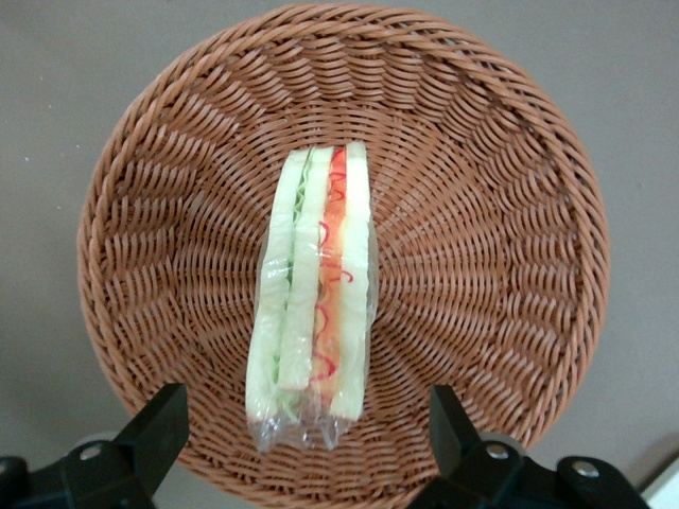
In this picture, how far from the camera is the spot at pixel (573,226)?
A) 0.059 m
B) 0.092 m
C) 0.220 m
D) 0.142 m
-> C) 0.220 m
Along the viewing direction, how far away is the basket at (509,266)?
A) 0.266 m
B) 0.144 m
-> A) 0.266 m
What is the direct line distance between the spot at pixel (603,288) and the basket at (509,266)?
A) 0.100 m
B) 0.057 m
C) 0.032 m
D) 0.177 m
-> B) 0.057 m
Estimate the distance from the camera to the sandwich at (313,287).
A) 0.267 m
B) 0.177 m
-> B) 0.177 m
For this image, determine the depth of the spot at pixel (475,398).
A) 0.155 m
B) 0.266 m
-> B) 0.266 m
